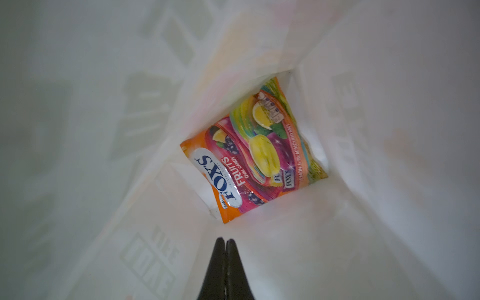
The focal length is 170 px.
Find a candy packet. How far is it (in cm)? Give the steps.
Pixel: (254, 153)
Edges: (205, 177), (297, 129)
Apparent size = sqrt((297 - 205)**2 + (177 - 129)**2) = 104 px
Actual size ~ 13.5 cm
Distance = focal length * actual size / apparent size = 170 * 13.5 / 104 = 22.1 cm
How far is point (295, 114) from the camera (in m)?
0.196
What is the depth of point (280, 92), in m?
0.196
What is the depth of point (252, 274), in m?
0.204
